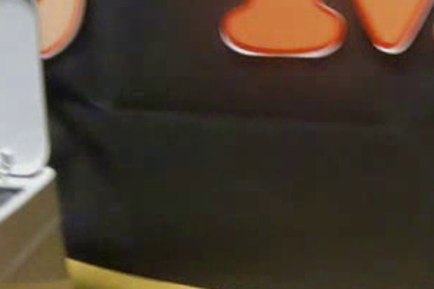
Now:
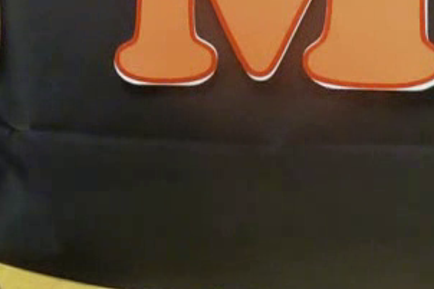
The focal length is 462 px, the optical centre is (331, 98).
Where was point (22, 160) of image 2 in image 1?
[101, 141]
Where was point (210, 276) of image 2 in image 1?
[311, 273]
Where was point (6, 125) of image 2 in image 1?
[85, 103]
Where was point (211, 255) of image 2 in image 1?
[315, 249]
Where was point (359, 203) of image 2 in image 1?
out of view
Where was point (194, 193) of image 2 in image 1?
[304, 179]
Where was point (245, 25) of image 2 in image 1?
out of view
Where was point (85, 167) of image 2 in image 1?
[178, 149]
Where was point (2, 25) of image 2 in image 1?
out of view
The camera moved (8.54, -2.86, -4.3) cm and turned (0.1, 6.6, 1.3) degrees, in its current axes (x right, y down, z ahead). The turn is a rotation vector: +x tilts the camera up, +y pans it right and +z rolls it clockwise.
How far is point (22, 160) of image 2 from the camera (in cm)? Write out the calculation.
Match in image 1: (101, 141)
Lens distortion: too large to triangulate
Depth ~ 53.1 cm
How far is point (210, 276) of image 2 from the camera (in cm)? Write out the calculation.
Match in image 1: (311, 273)
Lens distortion: too large to triangulate
Depth ~ 59.8 cm
